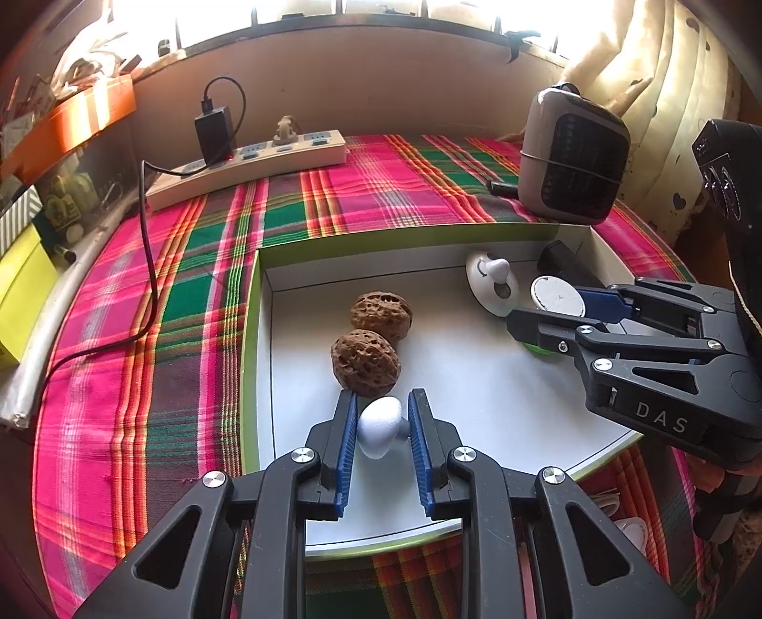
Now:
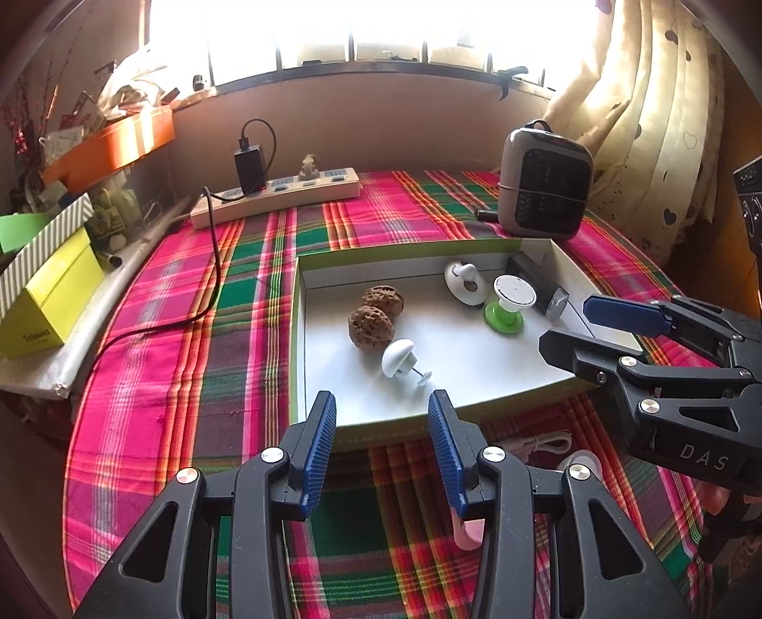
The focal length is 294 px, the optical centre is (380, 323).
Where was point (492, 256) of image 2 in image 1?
[520, 244]
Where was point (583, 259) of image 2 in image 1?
[617, 251]
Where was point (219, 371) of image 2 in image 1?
[164, 416]
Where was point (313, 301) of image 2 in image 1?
[281, 311]
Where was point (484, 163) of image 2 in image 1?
[488, 129]
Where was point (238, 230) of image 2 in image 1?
[198, 210]
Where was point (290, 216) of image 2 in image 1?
[260, 189]
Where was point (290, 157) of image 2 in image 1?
[263, 119]
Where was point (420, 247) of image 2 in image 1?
[428, 232]
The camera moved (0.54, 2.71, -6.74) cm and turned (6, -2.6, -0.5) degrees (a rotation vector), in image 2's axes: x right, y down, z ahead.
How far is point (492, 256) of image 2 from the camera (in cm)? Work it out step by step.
In image 1: (520, 244)
Lens distortion: too large to triangulate
Depth ≈ 24.9 cm
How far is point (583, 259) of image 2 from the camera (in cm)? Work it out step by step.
In image 1: (617, 251)
Lens distortion: too large to triangulate
Depth ≈ 28.9 cm
